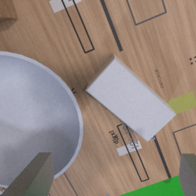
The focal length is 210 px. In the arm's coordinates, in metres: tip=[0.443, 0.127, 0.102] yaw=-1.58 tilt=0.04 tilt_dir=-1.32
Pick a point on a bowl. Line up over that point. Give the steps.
Bowl: at (27, 117)
Spot straight below the gripper: (113, 103)
Gap right in the image ≈ -0.090 m
Gap up in the image ≈ -0.014 m
Image right, in the arm's axes = (cos(yaw), sin(yaw)) = (cos(-1.58), sin(-1.58)) = (-0.009, -1.000)
Image up, in the arm's axes = (-sin(yaw), cos(yaw)) = (1.000, -0.009)
Move = gap right × image right + gap up × image up = -0.090 × (-0.009, -1.000) + (-0.014) × (1.000, -0.009) = (-0.013, 0.090) m
New position = tip + move = (0.443, 0.127) + (-0.013, 0.090) = (0.430, 0.217) m
Distance to move = √((-0.013)² + 0.090²) = 0.091 m
Lined up before moving (within 0.02 m)? 0.091 ≥ 0.02, so no
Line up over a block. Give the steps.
Block: at (129, 98)
Spot straight below the gripper: (113, 103)
Gap right in the image ≈ 0.014 m
Gap up in the image ≈ 0.015 m
Image right, in the arm's axes = (cos(yaw), sin(yaw)) = (cos(-1.58), sin(-1.58)) = (-0.009, -1.000)
Image up, in the arm's axes = (-sin(yaw), cos(yaw)) = (1.000, -0.009)
Move = gap right × image right + gap up × image up = 0.014 × (-0.009, -1.000) + 0.015 × (1.000, -0.009) = (0.015, -0.014) m
New position = tip + move = (0.443, 0.127) + (0.015, -0.014) = (0.458, 0.113) m
Distance to move = √(0.015² + (-0.014)²) = 0.021 m
Lined up before moving (within 0.02 m)? 0.021 ≥ 0.02, so no
